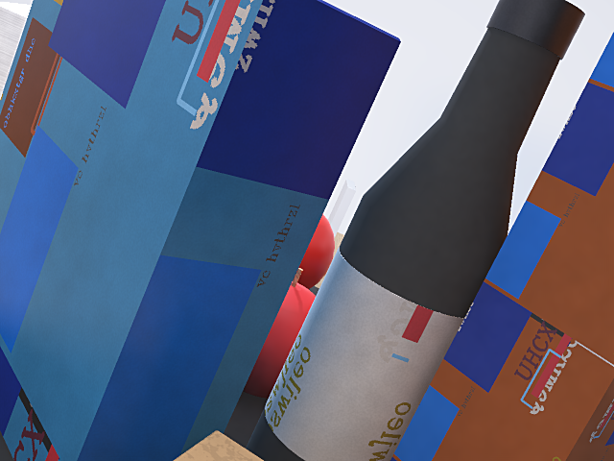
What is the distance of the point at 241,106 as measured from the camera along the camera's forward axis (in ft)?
0.743

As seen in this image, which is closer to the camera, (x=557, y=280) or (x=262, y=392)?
(x=557, y=280)

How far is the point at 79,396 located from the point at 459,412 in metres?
0.133

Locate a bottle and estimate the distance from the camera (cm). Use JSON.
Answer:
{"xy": [415, 254], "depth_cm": 27.1}

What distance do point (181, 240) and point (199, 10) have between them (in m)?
0.072

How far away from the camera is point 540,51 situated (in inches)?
10.54

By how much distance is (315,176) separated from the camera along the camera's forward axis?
0.256m

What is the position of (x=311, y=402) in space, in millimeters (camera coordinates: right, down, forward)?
(2, 66, 291)

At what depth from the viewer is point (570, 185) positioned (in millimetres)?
257

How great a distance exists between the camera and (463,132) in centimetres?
27.5

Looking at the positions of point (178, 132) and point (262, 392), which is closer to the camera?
point (178, 132)

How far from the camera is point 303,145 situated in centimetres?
24.7

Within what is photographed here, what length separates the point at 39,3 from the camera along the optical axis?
13.06 inches

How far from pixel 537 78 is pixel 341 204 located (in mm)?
3060

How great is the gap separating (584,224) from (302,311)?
0.174m

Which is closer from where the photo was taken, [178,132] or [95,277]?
[178,132]

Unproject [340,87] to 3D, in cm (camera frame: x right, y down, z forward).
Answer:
(1.1, -4.6, 24.5)

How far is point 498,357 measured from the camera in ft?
0.880
